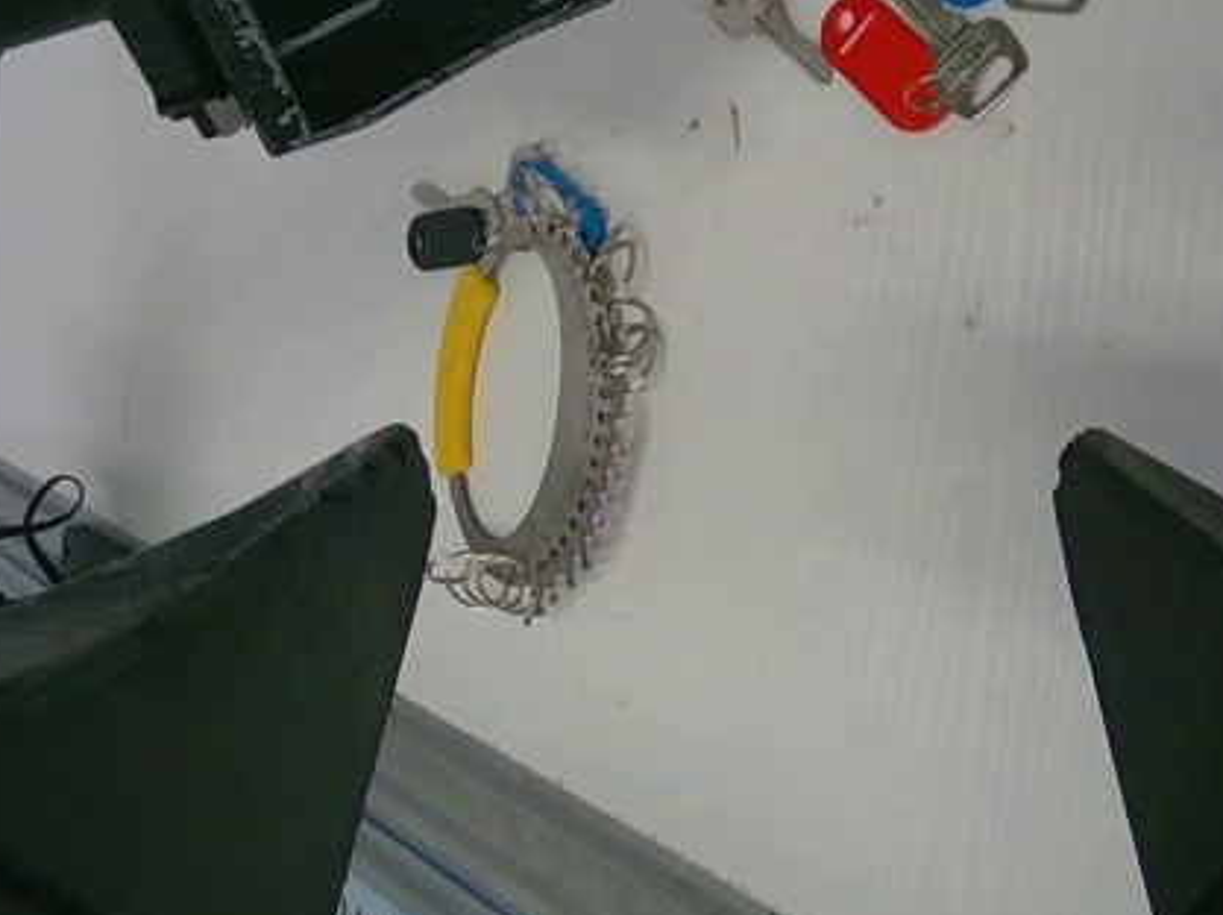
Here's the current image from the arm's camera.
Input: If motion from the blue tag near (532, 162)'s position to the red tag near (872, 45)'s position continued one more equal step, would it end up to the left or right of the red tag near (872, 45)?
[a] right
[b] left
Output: a
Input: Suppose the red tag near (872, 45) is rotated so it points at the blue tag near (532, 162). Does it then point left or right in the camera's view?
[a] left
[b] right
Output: a
